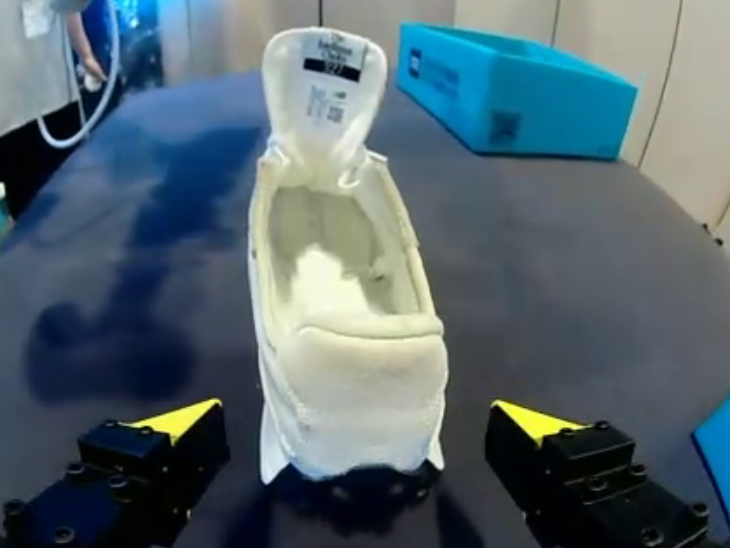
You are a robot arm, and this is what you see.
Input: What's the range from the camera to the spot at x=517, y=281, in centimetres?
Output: Its depth is about 27.9cm.
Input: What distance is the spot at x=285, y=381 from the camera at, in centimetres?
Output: It's 10.3cm away.
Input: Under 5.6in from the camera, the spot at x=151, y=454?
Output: yes
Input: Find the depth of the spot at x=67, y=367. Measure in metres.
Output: I'd estimate 0.196m.
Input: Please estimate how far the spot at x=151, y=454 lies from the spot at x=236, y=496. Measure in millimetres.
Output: I'd say 119mm.
